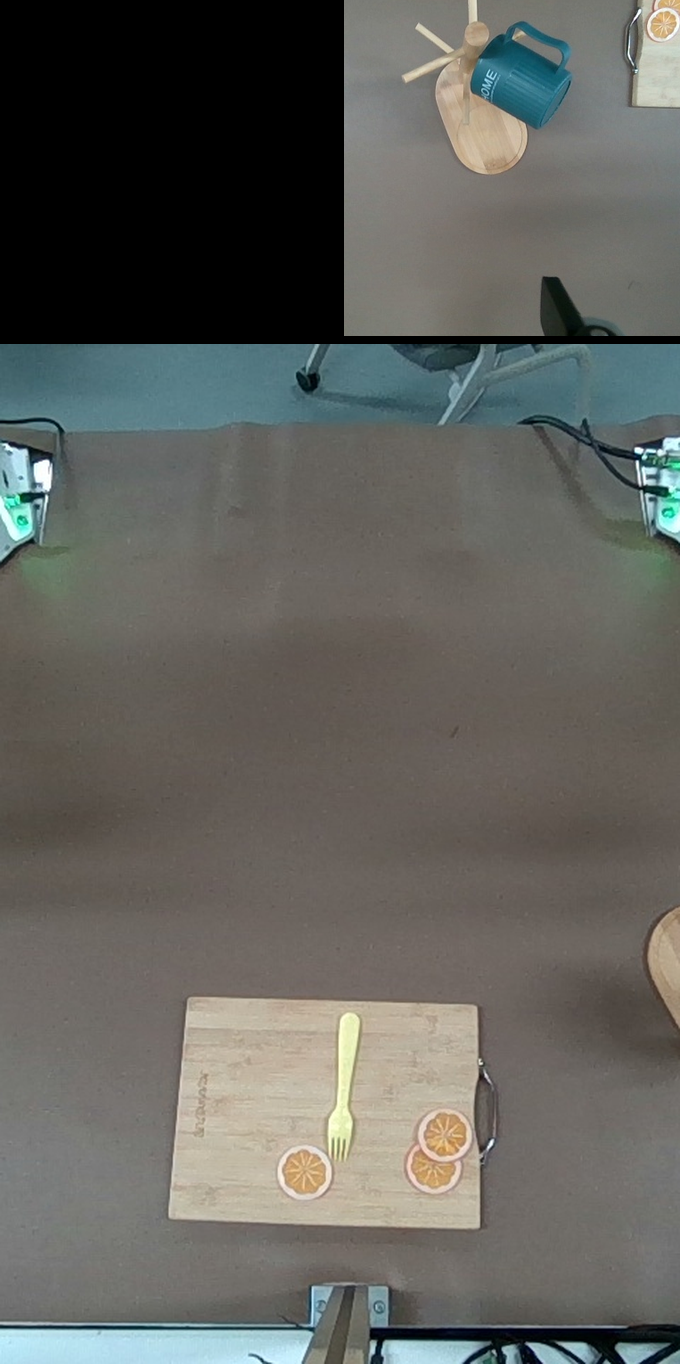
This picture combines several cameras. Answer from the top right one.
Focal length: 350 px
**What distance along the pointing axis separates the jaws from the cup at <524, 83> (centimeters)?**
Counting only the direction the gripper points, the cup at <524, 83> is ahead of the jaw tips by 23.1 centimetres.

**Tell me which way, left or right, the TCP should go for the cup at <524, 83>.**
With respect to the fingers, the cup at <524, 83> is located on the right.

